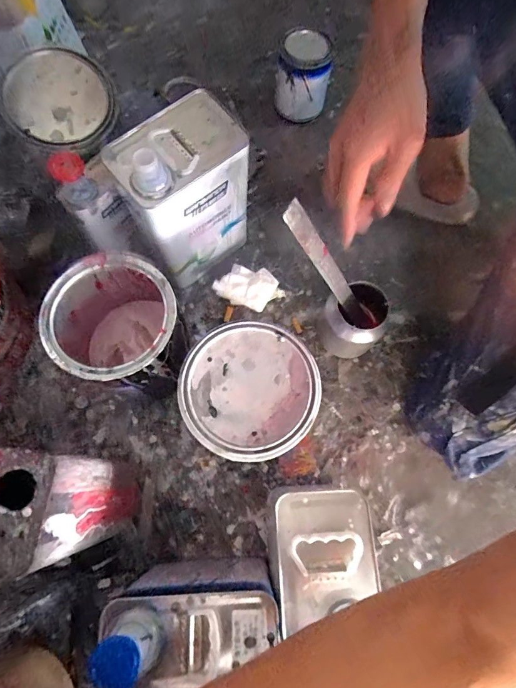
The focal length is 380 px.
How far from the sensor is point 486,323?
0.48 m

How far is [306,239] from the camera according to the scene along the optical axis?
1.559 ft

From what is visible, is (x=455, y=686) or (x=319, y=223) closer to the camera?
(x=455, y=686)

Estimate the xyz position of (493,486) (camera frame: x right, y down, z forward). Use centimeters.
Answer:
(36.9, 22.2, 59.3)

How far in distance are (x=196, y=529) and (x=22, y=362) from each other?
393 mm

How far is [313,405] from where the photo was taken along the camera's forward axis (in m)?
0.43

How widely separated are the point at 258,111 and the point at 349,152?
552mm

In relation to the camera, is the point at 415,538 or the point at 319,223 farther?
the point at 319,223

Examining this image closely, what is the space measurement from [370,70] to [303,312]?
15.63 inches

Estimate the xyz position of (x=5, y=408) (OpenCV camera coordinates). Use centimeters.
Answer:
(-40.5, 10.4, 60.4)

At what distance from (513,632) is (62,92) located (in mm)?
740

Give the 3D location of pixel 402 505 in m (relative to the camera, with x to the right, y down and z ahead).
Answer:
(0.225, 0.252, 0.590)

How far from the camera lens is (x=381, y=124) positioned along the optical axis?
0.33m

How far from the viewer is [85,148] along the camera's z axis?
21.13 inches

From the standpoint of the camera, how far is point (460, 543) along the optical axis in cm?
57.6

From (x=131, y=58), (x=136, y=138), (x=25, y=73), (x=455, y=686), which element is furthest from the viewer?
(x=131, y=58)

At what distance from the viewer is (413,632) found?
0.24 meters

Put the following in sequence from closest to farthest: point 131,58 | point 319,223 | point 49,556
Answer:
point 49,556 → point 319,223 → point 131,58

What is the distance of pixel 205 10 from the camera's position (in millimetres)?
890

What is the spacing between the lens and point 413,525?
1.920ft

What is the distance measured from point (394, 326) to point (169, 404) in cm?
41.9

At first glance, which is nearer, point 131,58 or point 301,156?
point 301,156
